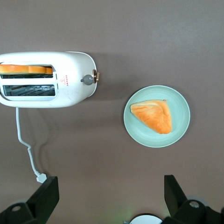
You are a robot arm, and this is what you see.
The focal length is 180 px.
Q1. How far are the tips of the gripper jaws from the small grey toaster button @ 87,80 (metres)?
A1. Something like 0.293 metres.

